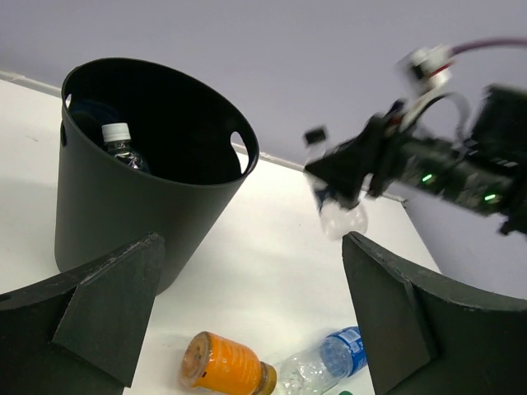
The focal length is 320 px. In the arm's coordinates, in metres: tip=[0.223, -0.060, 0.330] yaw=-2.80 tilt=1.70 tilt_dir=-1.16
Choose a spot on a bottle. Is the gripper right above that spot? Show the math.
Bottle: at (314, 370)
Where the gripper would land: below the picture
Gap right in the picture ≈ 0.260 m
Gap up in the picture ≈ 0.088 m
Picture right, in the arm's axes = (cos(yaw), sin(yaw)) = (cos(-2.80), sin(-2.80)) = (-0.942, -0.335)
Picture up, in the arm's axes = (-sin(yaw), cos(yaw)) = (0.335, -0.942)
Move = gap right * picture right + gap up * picture up = 0.260 * (-0.942, -0.335) + 0.088 * (0.335, -0.942) = (-0.215, -0.170) m
Target = tip + move = (0.223, -0.060) + (-0.215, -0.170) = (0.008, -0.230) m
Distance to move = sqrt((-0.215)^2 + (-0.170)^2) = 0.274 m
Lined up (within 0.02 m)? 0.274 >= 0.02, so no
